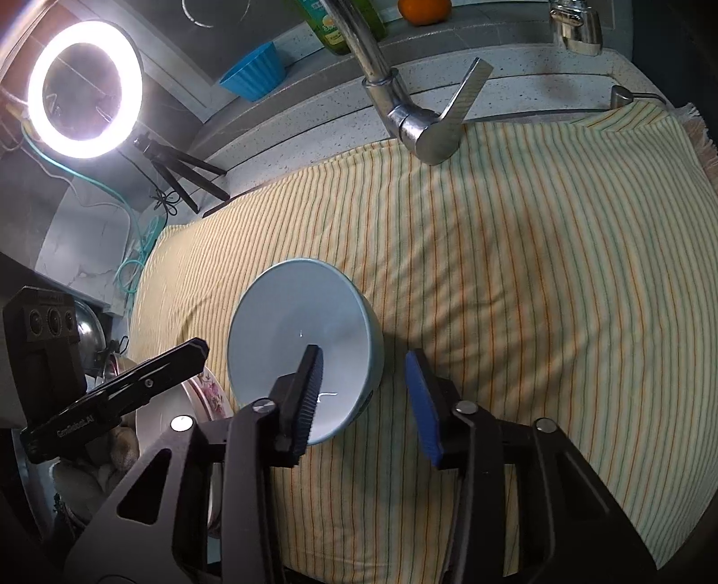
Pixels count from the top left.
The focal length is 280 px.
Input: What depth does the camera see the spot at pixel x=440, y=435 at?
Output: 6.9 cm.
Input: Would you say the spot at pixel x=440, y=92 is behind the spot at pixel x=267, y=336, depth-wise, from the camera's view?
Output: Yep.
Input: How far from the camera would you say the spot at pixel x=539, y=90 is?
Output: 22.2 cm.
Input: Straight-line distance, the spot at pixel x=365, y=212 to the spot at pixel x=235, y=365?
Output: 15.5 cm.
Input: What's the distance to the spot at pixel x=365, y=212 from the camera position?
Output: 22.6 cm.
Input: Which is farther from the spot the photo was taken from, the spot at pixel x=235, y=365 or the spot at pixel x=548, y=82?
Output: The spot at pixel x=548, y=82.
